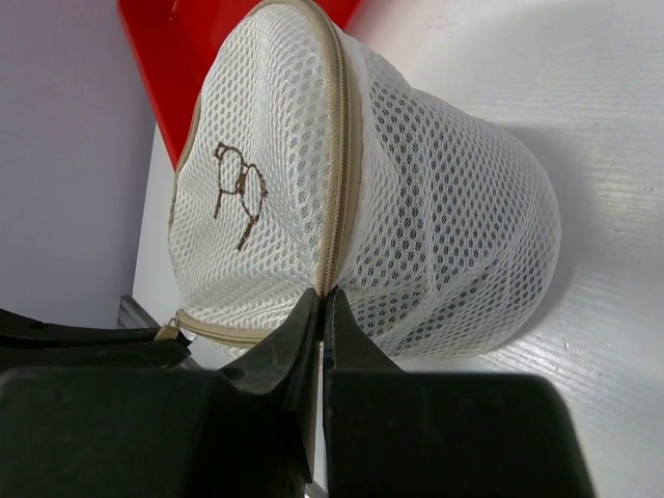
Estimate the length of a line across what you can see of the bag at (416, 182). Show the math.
Real span ≈ 19.7 cm
Edges: (179, 167), (551, 191)
Span in the image = √((551 - 179)² + (191 - 167)²) = 373 px
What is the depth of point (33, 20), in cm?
58.4
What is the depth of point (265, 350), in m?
0.088
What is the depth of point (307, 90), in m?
0.141
